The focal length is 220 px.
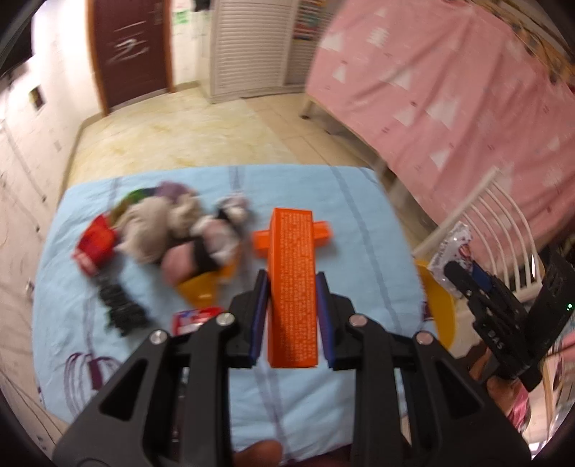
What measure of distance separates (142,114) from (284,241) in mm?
2418

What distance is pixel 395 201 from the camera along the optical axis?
1.374 metres

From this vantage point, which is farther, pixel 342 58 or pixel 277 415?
pixel 342 58

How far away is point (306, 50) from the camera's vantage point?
1816 mm

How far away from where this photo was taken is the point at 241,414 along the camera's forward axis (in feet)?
0.514

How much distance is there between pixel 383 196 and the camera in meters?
0.357

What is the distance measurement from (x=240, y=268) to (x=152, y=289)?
11.0cm

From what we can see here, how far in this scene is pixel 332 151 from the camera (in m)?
1.671

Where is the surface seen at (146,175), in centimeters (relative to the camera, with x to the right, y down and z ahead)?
(-23.0, -8.2, 29.4)

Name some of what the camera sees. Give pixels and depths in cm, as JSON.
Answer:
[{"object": "orange box", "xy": [293, 287], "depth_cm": 10.6}]

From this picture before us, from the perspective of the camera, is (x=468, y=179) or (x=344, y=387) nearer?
(x=344, y=387)

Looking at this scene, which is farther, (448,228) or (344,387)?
(448,228)

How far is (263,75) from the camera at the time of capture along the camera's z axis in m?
1.851

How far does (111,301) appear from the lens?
16.4cm

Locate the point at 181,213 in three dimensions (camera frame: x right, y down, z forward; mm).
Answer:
(-118, -15, 220)

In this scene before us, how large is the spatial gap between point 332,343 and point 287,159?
5.082 ft

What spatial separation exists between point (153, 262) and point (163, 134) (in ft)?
5.717

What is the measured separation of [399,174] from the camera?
4.153ft
